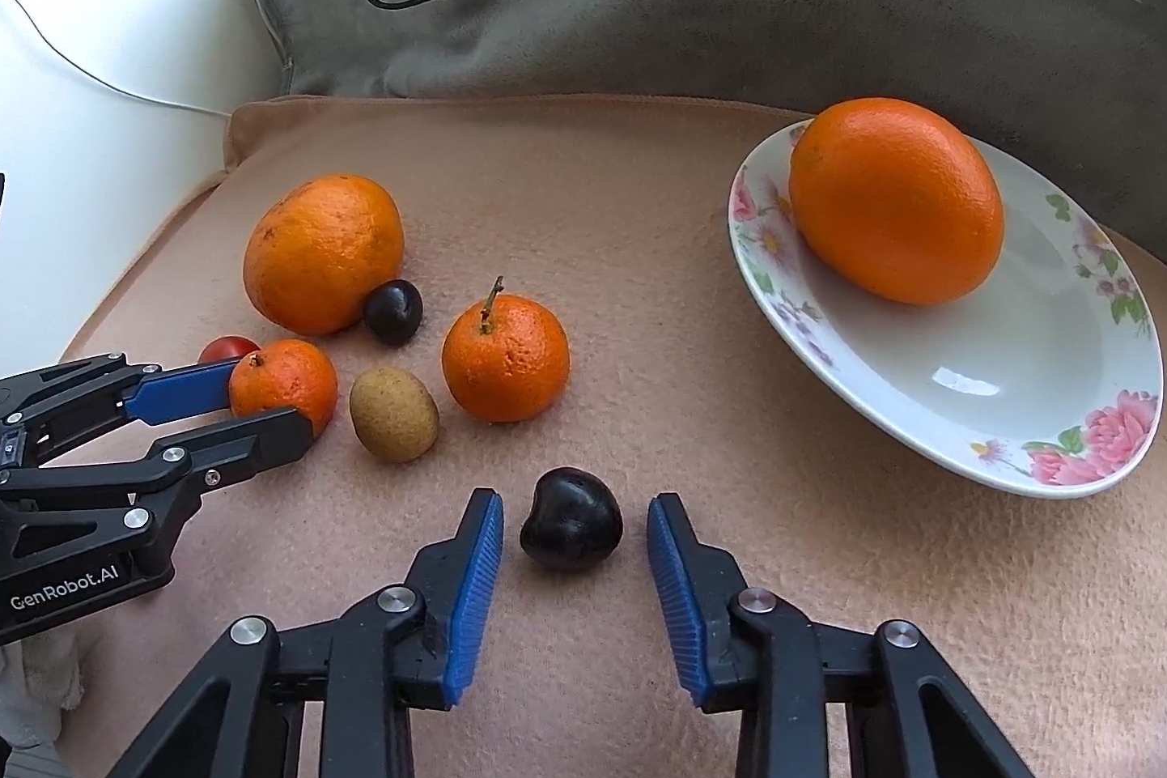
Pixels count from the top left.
the dark cherry at <571, 529> z distance from camera: 11.0 centimetres
the dark cherry at <571, 529>_width: 2.3 centimetres
the flowered plate at <972, 427> distance from the peach blanket at <580, 732>: 12.7 centimetres
